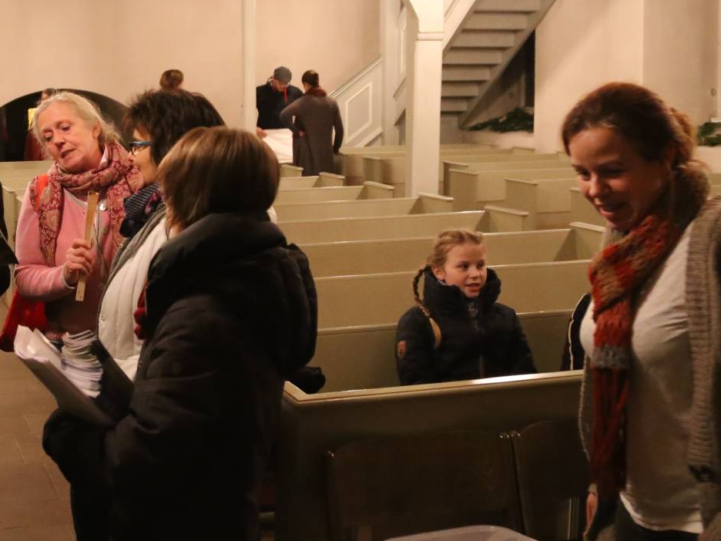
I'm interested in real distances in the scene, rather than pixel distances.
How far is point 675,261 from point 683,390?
0.21 m

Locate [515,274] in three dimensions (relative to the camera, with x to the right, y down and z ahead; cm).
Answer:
(66, 2, 536)

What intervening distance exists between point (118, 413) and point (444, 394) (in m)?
1.19

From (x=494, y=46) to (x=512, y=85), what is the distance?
1.14 m

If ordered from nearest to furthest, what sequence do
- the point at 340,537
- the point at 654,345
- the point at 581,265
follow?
the point at 654,345 < the point at 340,537 < the point at 581,265

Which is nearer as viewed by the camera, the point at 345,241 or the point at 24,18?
the point at 345,241

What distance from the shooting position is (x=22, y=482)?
525cm

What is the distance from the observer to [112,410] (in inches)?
89.2

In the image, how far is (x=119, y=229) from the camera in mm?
3157

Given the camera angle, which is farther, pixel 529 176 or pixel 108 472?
pixel 529 176

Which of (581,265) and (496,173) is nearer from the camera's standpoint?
(581,265)

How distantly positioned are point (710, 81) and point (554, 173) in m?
2.68

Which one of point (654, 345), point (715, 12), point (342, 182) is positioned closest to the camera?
point (654, 345)

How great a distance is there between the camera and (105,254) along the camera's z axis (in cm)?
337

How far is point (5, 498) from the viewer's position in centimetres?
503

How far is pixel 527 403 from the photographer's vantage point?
11.0ft

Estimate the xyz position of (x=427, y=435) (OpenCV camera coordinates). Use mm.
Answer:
(166, 412, 3102)

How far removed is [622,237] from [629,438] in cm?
34

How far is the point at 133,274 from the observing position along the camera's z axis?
8.82ft

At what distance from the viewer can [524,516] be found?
317 centimetres

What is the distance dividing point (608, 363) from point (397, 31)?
47.6ft

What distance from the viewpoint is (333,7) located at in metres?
17.5

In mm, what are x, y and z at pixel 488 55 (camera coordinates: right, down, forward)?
(1504, -2517, 14838)
